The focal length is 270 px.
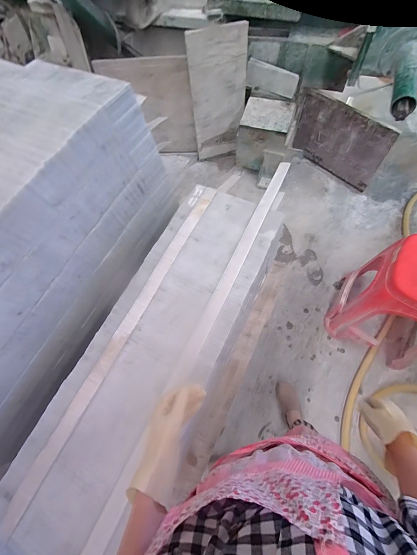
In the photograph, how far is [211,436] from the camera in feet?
3.035

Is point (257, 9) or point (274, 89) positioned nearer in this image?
point (257, 9)

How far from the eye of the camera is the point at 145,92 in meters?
1.550

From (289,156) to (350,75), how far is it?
1.440 ft

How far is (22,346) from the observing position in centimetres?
63.3

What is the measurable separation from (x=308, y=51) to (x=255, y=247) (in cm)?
127.2

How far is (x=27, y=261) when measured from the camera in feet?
1.841

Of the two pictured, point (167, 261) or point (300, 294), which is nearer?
point (167, 261)

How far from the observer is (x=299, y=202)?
1659 millimetres

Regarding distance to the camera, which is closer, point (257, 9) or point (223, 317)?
point (223, 317)

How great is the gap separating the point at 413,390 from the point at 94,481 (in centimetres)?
130.1

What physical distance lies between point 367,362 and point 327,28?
5.417 ft

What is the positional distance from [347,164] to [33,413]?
1.928 metres

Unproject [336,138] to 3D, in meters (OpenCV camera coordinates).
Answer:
(0.755, -0.819, 1.571)

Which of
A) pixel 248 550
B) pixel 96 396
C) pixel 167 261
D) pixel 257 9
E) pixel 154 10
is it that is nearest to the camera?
pixel 248 550

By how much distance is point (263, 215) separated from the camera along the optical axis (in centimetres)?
79.8

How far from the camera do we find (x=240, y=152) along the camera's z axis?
166.6 cm

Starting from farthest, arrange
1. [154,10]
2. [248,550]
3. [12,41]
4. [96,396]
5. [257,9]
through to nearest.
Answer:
[12,41], [154,10], [257,9], [96,396], [248,550]

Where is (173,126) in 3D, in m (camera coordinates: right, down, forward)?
(-0.236, -1.010, 1.777)

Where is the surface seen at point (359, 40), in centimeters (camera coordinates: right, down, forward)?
(68.0, -106.8, 119.9)

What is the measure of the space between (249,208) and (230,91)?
1144mm

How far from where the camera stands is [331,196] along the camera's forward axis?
166.0cm

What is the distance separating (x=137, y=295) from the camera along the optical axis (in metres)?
0.716
